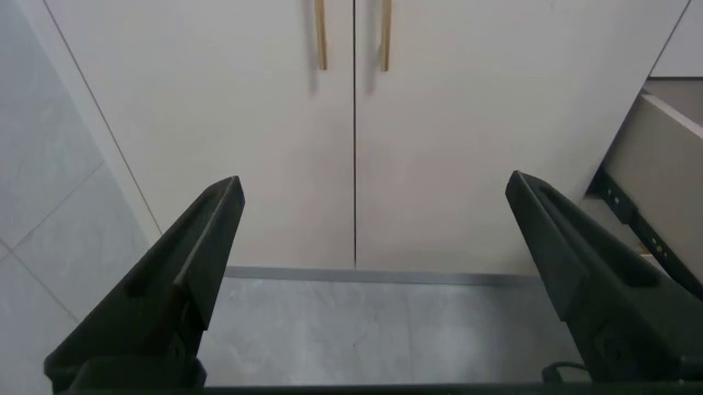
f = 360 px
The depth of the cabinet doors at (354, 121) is 0.535 m.
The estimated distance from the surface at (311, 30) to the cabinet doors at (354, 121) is 0.142 m.
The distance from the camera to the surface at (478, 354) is 0.729 m.
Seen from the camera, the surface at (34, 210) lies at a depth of 0.485 m.
